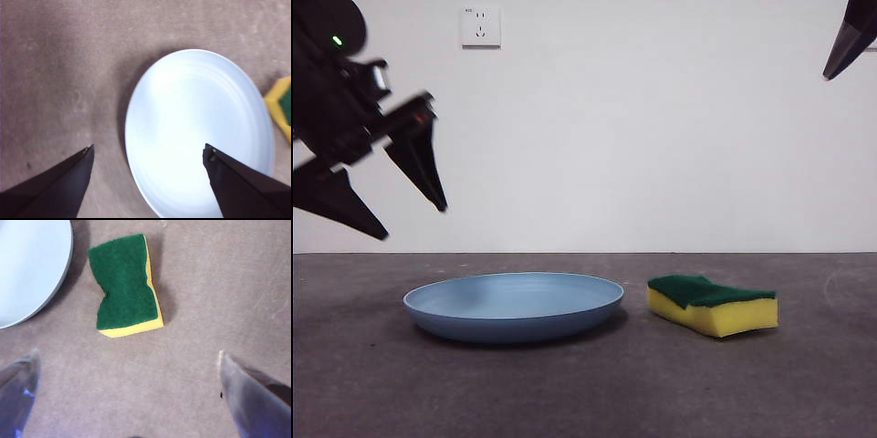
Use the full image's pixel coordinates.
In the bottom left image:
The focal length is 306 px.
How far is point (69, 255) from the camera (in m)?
0.366
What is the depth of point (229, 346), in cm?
29.9
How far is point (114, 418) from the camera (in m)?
0.319
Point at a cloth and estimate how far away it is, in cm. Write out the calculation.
Pixel: (124, 284)
Endpoints: (112, 239), (132, 334)
Span in pixels = √((132 - 112)² + (334 - 239)²) = 97 px
True span ≈ 10.6 cm
Distance from the camera = focal length × true span / span in pixels = 306 × 10.6 / 97 = 33.4 cm
